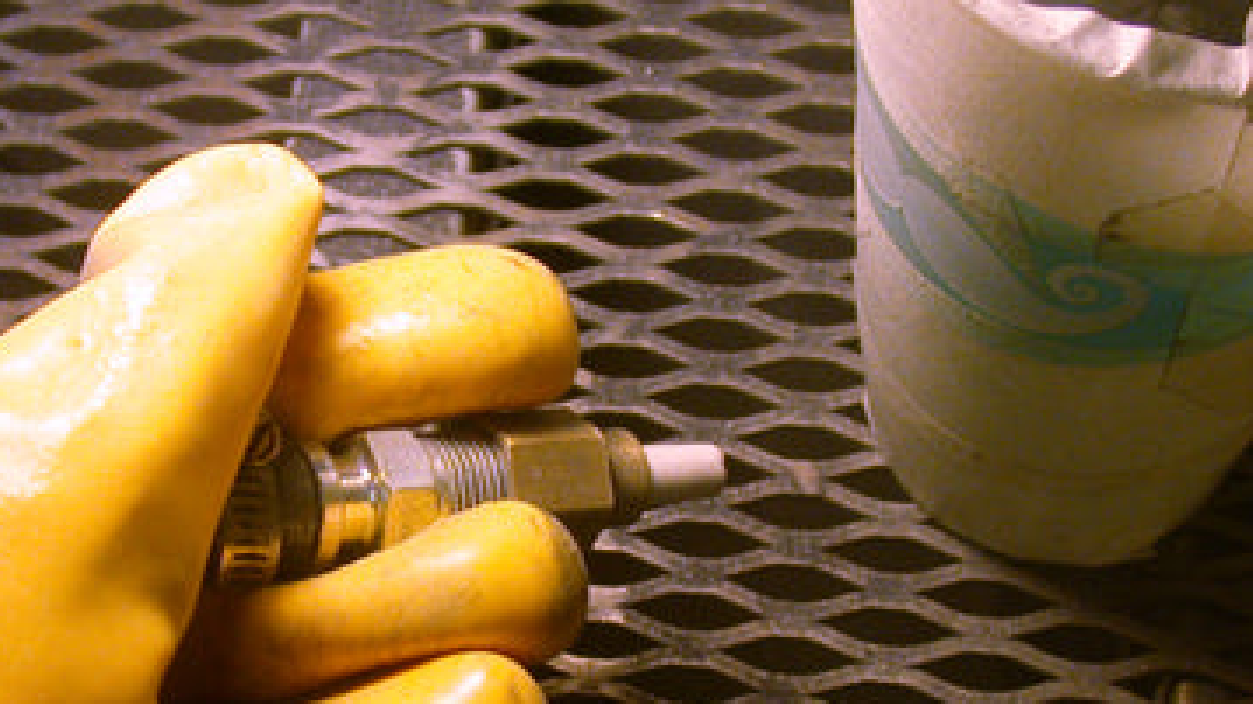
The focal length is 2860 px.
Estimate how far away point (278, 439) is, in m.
0.49
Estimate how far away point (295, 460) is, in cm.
48.8
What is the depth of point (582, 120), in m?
0.62
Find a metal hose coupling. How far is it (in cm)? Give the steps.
Position in the image: (439, 485)
Endpoints: (222, 520), (719, 450)
Span in the image = √((719 - 222)² + (520 - 450)²) = 502 px
Real span ≈ 8.7 cm
Distance = focal length × real span / span in the image = 2860 × 8.7 / 502 = 49.6 cm
